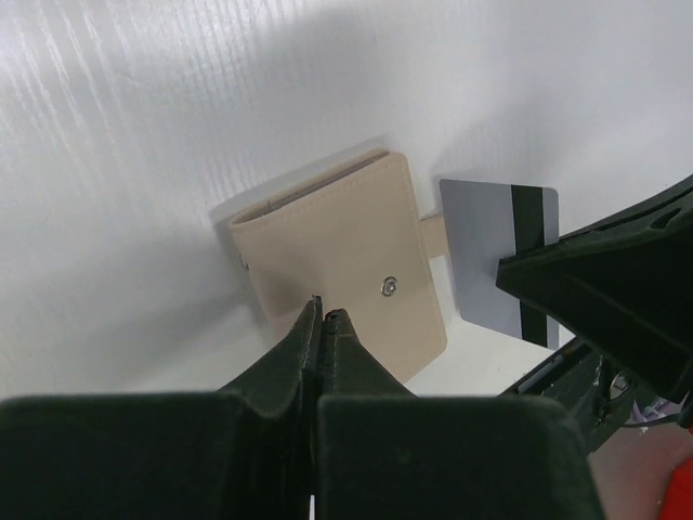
What's the camera depth reading for point (296,495)? Use cm. Just the number.
6.8

Work out how far point (369,376) is from the camera's viewpoint. Use cm. Just the number.
8.6

distance from camera to point (104,47)? Use cm. Just the number.
12.2

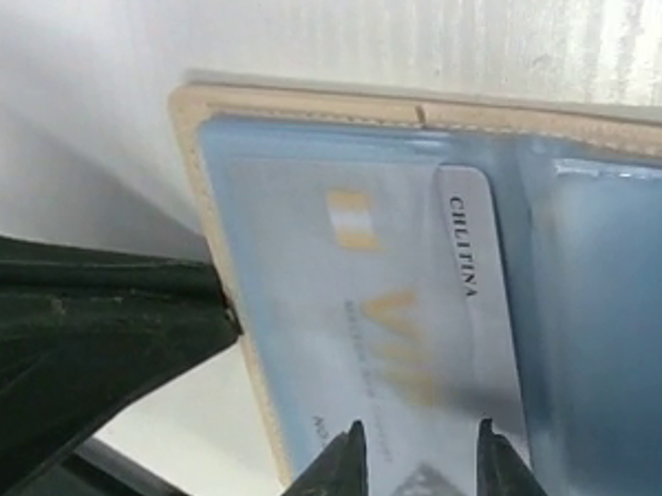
What's the camera depth reading for point (643,340)? Use cm. Just the number.
12.4

Work out how far point (193,128) is from the camera's viewpoint. Use cm. Just the number.
17.4

distance from camera to point (325,20)? Use cm. Just the number.
14.6

